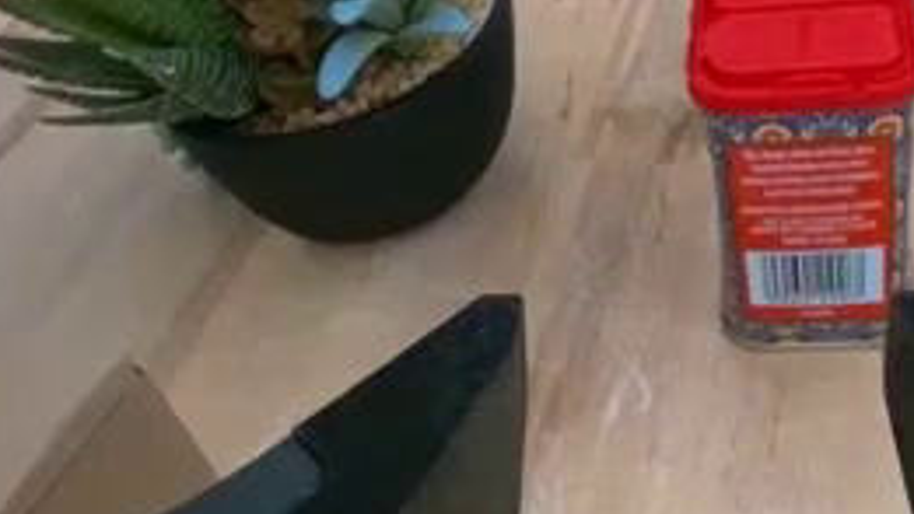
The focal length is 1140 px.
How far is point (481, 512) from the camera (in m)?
0.09
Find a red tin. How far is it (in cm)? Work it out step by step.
Position in the image: (807, 124)
Opposite edges: (709, 131), (905, 131)
Span in pixels = 905 - 709 = 196 px
Physical span: about 3.9 cm
Depth = focal length * physical span / span in pixels = 1140 * 3.9 / 196 = 22.7 cm
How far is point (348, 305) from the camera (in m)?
0.32
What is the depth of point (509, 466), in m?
0.10
